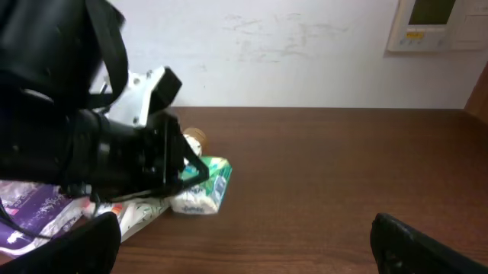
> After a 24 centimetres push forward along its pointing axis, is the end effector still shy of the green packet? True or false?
False
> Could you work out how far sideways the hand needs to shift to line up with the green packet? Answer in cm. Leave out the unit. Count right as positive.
-5.3
